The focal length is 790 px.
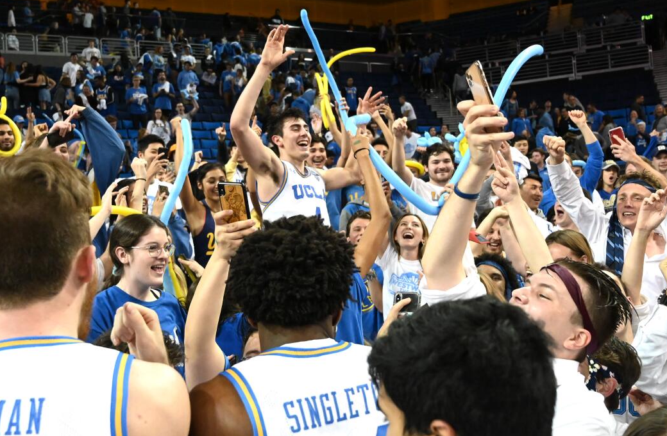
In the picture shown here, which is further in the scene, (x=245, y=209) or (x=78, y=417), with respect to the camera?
(x=245, y=209)

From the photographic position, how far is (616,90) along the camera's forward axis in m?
22.0

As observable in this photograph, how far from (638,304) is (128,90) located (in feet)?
46.7

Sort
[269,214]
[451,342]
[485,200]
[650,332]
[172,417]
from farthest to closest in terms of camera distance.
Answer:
1. [485,200]
2. [269,214]
3. [650,332]
4. [172,417]
5. [451,342]

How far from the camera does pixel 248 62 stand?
63.9 feet

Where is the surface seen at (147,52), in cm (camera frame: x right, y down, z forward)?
(-429, -381, 1832)

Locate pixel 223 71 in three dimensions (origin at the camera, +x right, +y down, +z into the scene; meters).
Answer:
(-2.64, -3.52, 19.10)

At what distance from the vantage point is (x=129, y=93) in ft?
54.0

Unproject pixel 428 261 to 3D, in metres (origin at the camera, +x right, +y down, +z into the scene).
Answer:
(0.30, 0.14, 2.51)

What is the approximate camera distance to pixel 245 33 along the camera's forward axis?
23907mm

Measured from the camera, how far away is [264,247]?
6.79ft

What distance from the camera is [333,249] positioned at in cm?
212

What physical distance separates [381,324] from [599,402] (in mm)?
2759

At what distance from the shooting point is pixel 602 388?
9.62 feet

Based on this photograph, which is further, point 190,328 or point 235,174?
point 235,174

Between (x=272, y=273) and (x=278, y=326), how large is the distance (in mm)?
137

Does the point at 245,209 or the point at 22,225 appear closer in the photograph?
the point at 22,225

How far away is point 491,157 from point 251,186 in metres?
3.34

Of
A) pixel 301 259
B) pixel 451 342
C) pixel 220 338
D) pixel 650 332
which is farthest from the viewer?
pixel 220 338

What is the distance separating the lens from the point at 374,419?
195cm

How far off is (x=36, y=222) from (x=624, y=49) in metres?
23.1

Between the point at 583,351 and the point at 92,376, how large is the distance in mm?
1578

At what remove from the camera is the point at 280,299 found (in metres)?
2.01
